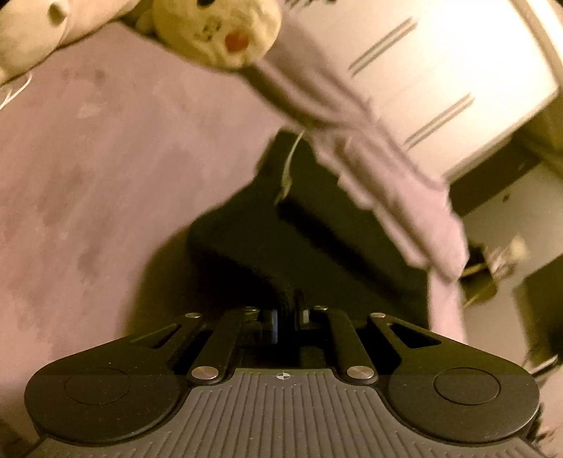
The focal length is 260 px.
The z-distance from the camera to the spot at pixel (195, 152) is 33.9 centimeters.
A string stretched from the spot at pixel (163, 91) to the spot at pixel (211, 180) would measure 19.2 centimeters.
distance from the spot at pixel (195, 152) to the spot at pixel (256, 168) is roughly 11.7 centimeters
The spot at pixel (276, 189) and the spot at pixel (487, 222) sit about 330.0 centimeters from each other.
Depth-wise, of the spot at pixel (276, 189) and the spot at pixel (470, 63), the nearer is the spot at pixel (276, 189).
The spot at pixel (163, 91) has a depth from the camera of 35.4 centimeters.
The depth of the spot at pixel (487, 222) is 250.6 centimeters.
